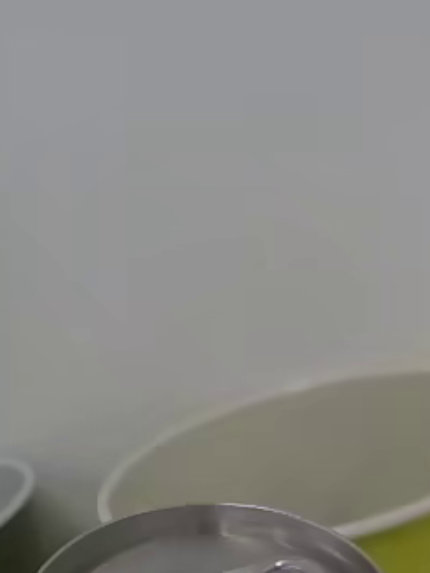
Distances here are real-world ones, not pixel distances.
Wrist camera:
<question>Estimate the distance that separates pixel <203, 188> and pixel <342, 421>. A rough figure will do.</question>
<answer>15 centimeters</answer>
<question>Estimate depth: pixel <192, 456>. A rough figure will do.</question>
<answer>38 centimeters</answer>
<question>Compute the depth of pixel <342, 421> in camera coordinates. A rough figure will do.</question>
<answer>39 centimeters</answer>
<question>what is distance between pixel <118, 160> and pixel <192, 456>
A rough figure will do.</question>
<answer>17 centimeters</answer>
